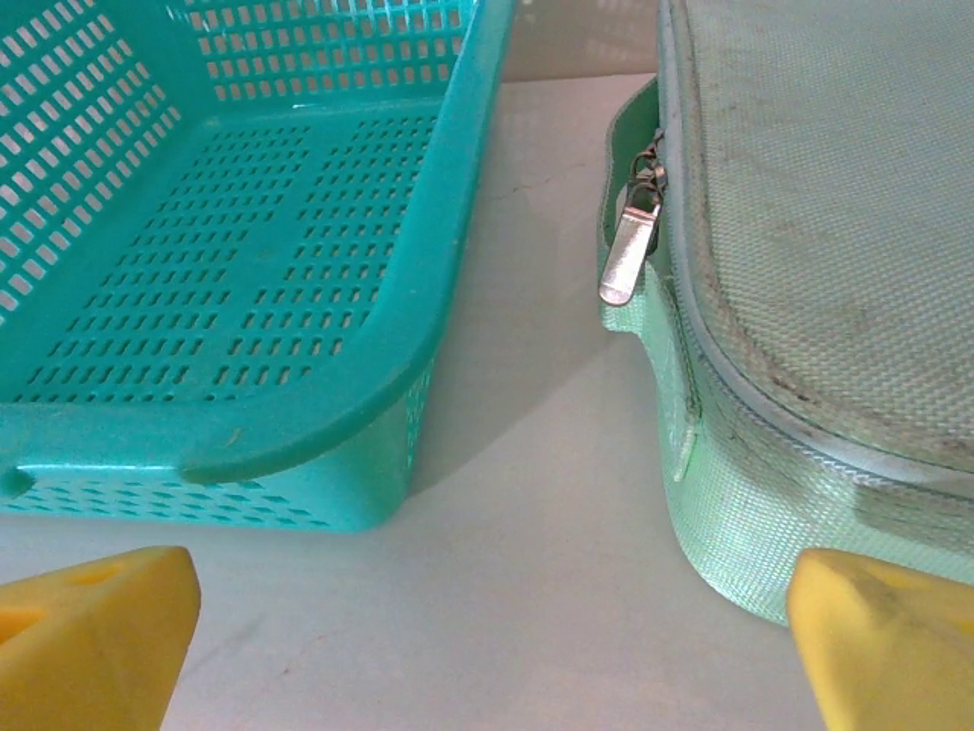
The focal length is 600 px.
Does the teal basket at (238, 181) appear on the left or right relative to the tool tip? left
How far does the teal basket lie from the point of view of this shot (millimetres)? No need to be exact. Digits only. 338
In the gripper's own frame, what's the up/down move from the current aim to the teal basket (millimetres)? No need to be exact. 13 up
